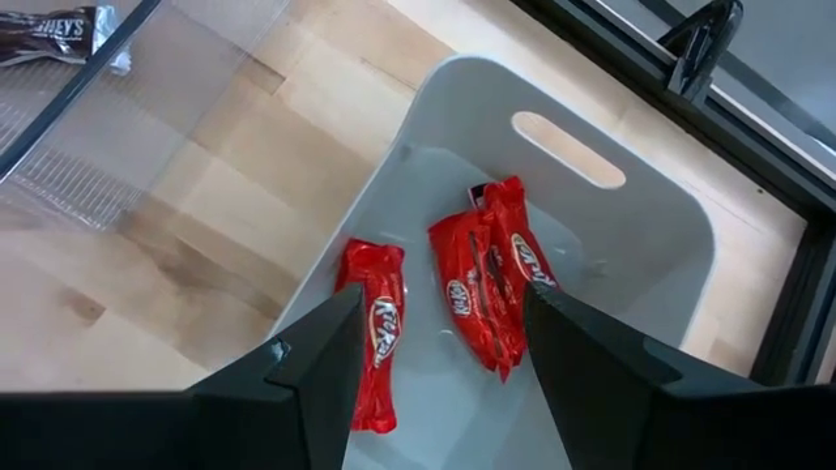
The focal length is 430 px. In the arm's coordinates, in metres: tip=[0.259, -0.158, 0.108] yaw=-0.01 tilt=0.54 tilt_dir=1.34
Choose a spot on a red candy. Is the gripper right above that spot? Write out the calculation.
Red candy: at (372, 261)
Spot straight below the gripper: (409, 306)
Error right in the picture ~ -0.019 m
Error up in the picture ~ 0.021 m
Picture right, in the arm's axes = (cos(yaw), sin(yaw)) = (cos(-0.01), sin(-0.01)) = (1.000, -0.010)
Picture up, in the arm's axes = (-sin(yaw), cos(yaw)) = (0.010, 1.000)
Move = error right * picture right + error up * picture up = -0.019 * (1.000, -0.010) + 0.021 * (0.010, 1.000) = (-0.019, 0.021) m
Target = tip + move = (0.259, -0.158) + (-0.019, 0.021) = (0.240, -0.137) m
Length of the move = sqrt((-0.019)**2 + 0.021**2) = 0.028 m
Lined up (within 0.02 m)? 0.028 >= 0.02, so no
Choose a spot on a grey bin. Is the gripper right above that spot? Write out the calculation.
Grey bin: at (625, 236)
Spot straight below the gripper: (409, 306)
Error right in the picture ~ 0.101 m
Error up in the picture ~ 0.033 m
Picture right, in the arm's axes = (cos(yaw), sin(yaw)) = (cos(-0.01), sin(-0.01)) = (1.000, -0.010)
Picture up, in the arm's axes = (-sin(yaw), cos(yaw)) = (0.010, 1.000)
Move = error right * picture right + error up * picture up = 0.101 * (1.000, -0.010) + 0.033 * (0.010, 1.000) = (0.101, 0.032) m
Target = tip + move = (0.259, -0.158) + (0.101, 0.032) = (0.360, -0.126) m
Length of the move = sqrt(0.101**2 + 0.032**2) = 0.106 m
Lined up (within 0.02 m)? 0.106 >= 0.02, so no
